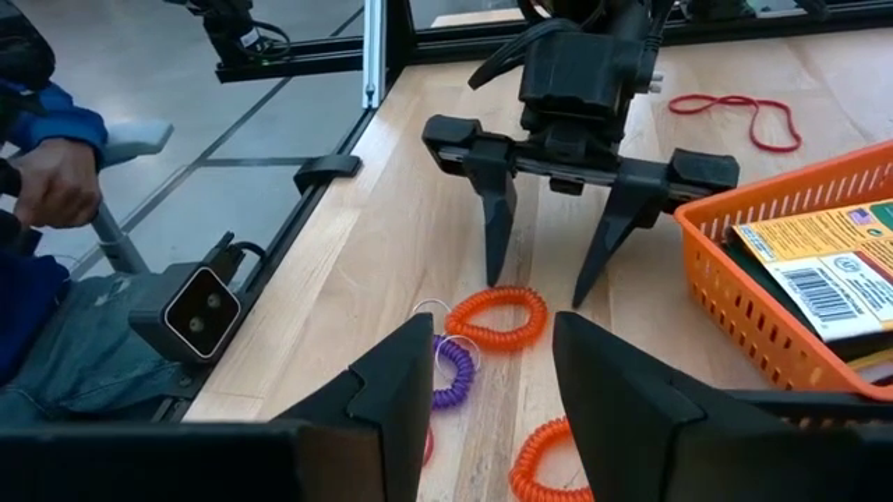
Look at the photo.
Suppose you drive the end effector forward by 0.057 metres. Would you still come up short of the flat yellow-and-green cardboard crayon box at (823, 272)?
yes

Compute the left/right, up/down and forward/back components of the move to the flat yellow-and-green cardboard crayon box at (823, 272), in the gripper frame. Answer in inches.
6.3 inches to the right, 0.9 inches down and 3.6 inches forward

